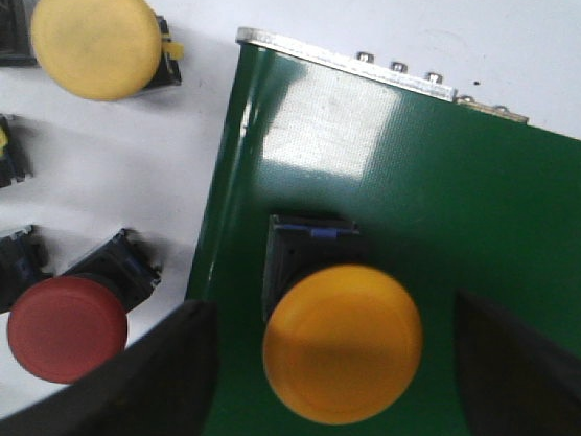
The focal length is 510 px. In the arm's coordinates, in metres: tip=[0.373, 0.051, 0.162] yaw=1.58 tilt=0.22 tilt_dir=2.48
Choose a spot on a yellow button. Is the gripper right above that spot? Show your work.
Yellow button: pixel (342, 349)
Where the gripper would land: (330, 352)
Offset right in the picture ≈ 0.003 m
Offset up in the picture ≈ 0.000 m
Picture right, in the arm's axes = (cos(yaw), sin(yaw)) = (cos(1.58), sin(1.58)) = (-0.009, 1.000)
Picture up, in the arm's axes = (-sin(yaw), cos(yaw)) = (-1.000, -0.009)
Move = offset right × picture right + offset up × picture up = 0.003 × (-0.009, 1.000) + 0.000 × (-1.000, -0.009) = (0.000, 0.003) m
New position = tip + move = (0.373, 0.051) + (0.000, 0.003) = (0.373, 0.054) m
Length of the move = √(0.000² + 0.003²) = 0.003 m
Lined up (within 0.02 m)? 0.003 < 0.02, so yes
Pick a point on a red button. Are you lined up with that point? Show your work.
Red button: pixel (68, 323)
Where the gripper would land: (330, 352)
Offset right in the picture ≈ -0.079 m
Offset up in the picture ≈ -0.018 m, ignoring height (the point only appears above the landing spot because of the viewpoint)
Picture right, in the arm's axes = (cos(yaw), sin(yaw)) = (cos(1.58), sin(1.58)) = (-0.009, 1.000)
Picture up, in the arm's axes = (-sin(yaw), cos(yaw)) = (-1.000, -0.009)
Move = offset right × picture right + offset up × picture up = -0.079 × (-0.009, 1.000) + (-0.018) × (-1.000, -0.009) = (0.019, -0.079) m
New position = tip + move = (0.373, 0.051) + (0.019, -0.079) = (0.392, -0.028) m
Length of the move = √(0.019² + (-0.079)²) = 0.081 m
Lined up (within 0.02 m)? 0.081 ≥ 0.02, so no
